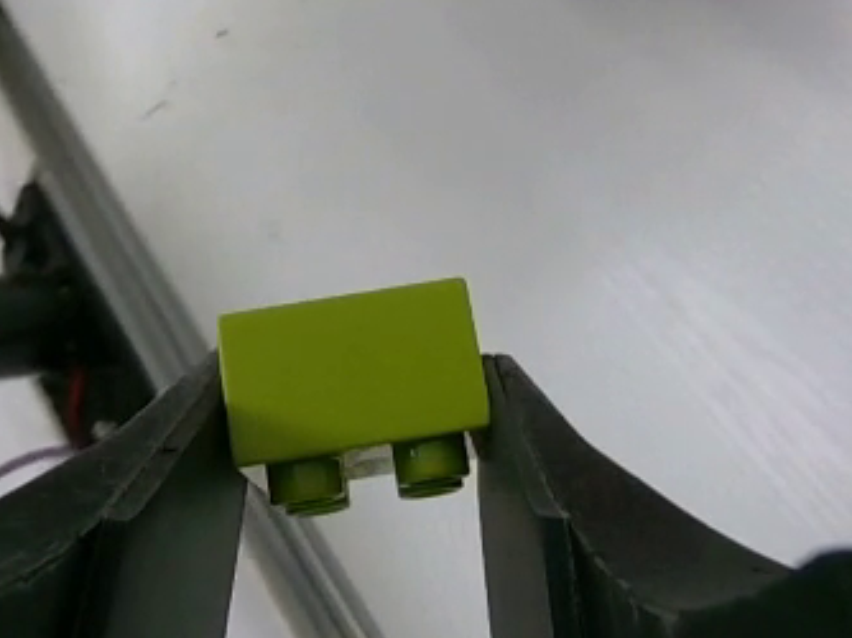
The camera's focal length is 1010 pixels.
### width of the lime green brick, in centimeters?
1.9 centimetres

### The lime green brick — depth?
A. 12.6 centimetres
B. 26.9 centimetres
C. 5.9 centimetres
A

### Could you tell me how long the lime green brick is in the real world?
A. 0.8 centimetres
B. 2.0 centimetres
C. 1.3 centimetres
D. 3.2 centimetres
D

